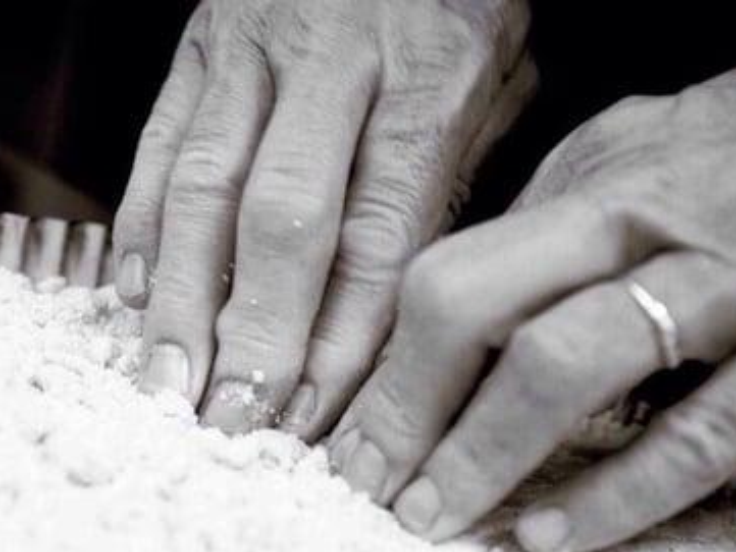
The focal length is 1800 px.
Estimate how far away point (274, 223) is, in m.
0.401
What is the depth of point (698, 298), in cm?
36.4
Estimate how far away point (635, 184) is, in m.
0.372
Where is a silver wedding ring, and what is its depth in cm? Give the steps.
Position in the image: (659, 322)
Edges: (635, 282), (681, 363)
Apparent size = √((681 − 635)² + (363 − 282)²) = 93 px
True size ≈ 1.9 cm
Depth = focal length × true size / apparent size = 1800 × 1.9 / 93 = 36.8 cm
